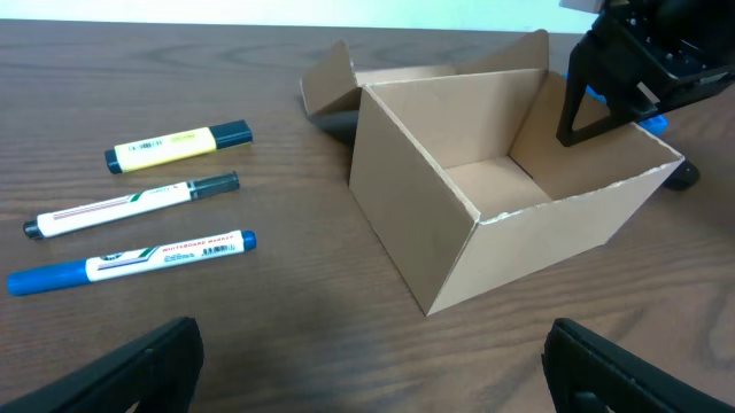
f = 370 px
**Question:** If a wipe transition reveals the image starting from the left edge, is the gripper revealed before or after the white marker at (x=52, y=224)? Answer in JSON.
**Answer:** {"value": "after"}

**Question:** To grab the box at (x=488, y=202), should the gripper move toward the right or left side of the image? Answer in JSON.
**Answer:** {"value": "right"}

